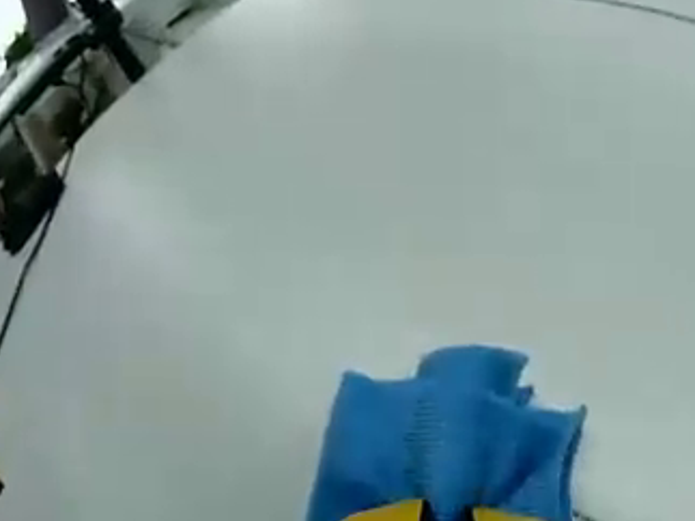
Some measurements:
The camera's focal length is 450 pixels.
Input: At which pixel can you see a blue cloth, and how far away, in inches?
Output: x=448, y=438, 4.2 inches
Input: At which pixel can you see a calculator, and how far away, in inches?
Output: Not visible
